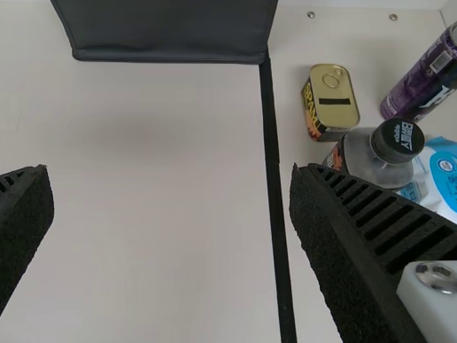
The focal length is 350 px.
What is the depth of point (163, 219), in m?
0.44
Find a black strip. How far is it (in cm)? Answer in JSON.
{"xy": [287, 323], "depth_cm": 39.5}
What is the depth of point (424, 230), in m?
0.08
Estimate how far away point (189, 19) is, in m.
0.48
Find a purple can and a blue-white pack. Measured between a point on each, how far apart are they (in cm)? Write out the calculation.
Purple can: pixel (448, 64), depth ≈ 39.0 cm
Blue-white pack: pixel (442, 187), depth ≈ 41.1 cm
Gap in the image plane ≈ 14.2 cm
Depth gap = 41.1 - 39.0 = 2.1 cm
Total distance = √(gap in the image plane² + depth gap²) = √(14.2² + 2.1²) = 14.4 cm
